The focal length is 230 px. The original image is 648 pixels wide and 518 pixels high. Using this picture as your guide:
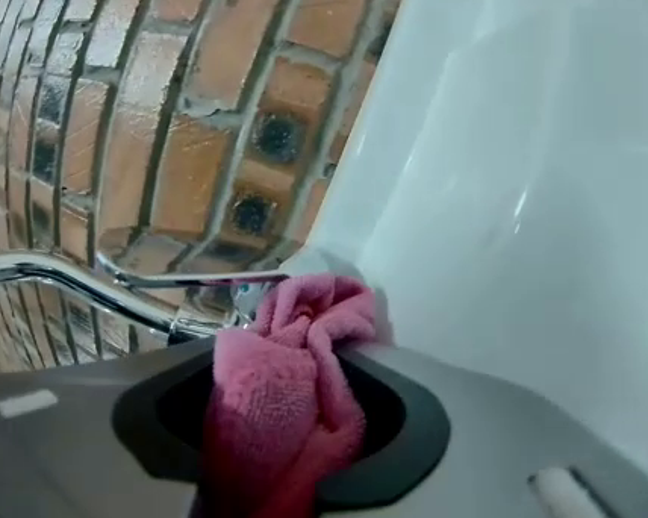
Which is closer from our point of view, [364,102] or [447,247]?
[447,247]

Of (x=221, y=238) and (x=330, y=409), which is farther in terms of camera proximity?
(x=221, y=238)

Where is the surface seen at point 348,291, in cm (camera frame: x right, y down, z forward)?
(1.2, 1.6, 11.4)

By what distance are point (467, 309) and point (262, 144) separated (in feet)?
0.52

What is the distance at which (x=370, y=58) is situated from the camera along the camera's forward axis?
129 mm

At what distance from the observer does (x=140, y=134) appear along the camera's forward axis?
0.13 metres

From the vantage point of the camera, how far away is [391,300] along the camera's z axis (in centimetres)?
12.7

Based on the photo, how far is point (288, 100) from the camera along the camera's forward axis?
0.14 metres

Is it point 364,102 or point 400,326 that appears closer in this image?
point 400,326

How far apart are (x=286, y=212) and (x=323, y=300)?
0.296ft

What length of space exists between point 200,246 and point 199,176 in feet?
0.19

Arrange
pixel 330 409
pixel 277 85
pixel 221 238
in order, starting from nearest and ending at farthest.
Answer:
pixel 330 409
pixel 277 85
pixel 221 238

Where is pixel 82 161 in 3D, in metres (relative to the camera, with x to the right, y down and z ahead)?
(-0.221, -0.084, 0.127)

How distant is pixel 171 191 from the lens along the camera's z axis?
15.4 centimetres

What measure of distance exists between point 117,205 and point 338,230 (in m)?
0.20

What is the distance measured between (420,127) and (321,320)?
0.12 meters

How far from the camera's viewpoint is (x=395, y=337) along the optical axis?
11.9cm

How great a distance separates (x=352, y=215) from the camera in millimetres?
156

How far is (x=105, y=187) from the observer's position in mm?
142

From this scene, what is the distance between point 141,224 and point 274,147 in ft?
0.45

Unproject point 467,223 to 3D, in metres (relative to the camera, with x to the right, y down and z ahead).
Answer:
(0.065, -0.014, 0.097)

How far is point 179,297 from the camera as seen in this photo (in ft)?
0.64

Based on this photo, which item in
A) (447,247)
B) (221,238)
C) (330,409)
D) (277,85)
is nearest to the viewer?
(330,409)
